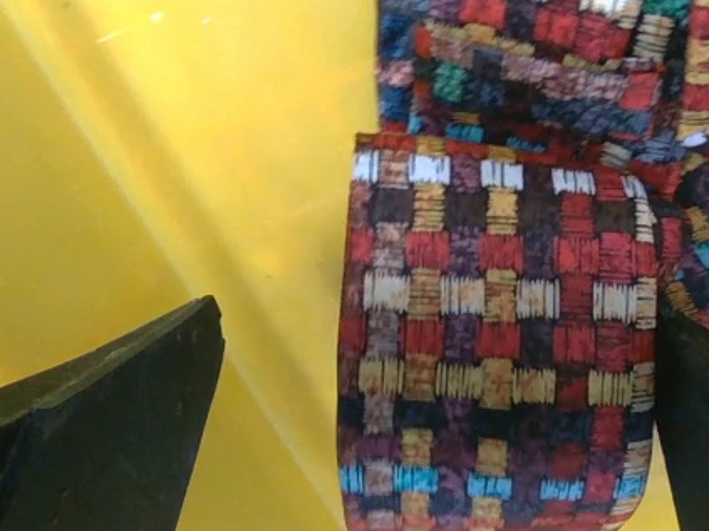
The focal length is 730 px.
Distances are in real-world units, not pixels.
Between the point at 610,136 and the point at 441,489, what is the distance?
7.2cm

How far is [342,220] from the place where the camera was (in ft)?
0.598

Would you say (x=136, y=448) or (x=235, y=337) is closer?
(x=136, y=448)

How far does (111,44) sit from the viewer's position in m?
0.172

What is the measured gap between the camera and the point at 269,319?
20.3cm

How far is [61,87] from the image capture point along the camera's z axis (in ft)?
0.585

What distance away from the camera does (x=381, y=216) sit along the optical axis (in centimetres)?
12.1

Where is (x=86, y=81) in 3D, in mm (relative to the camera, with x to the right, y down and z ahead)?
(-62, -43, 177)

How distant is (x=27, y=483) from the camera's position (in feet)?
0.291

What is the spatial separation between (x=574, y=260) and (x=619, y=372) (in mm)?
21

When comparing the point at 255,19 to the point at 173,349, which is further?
the point at 255,19

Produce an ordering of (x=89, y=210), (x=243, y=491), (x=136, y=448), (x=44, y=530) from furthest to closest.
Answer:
(x=243, y=491) > (x=89, y=210) > (x=136, y=448) > (x=44, y=530)

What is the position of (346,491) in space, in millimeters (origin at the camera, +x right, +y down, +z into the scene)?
(-1, 40, 134)

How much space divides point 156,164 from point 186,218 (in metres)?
0.015

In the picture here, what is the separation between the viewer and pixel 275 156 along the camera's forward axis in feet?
0.581

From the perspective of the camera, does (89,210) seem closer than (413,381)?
No

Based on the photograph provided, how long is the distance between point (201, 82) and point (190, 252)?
4.6cm

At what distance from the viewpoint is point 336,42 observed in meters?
0.159

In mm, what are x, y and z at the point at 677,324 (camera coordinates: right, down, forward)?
(56, 10, 120)

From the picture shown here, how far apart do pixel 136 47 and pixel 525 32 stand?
0.299 ft

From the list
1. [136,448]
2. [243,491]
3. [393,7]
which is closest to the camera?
[136,448]

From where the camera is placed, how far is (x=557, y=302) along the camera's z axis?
0.390ft

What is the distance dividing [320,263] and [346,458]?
0.229 ft
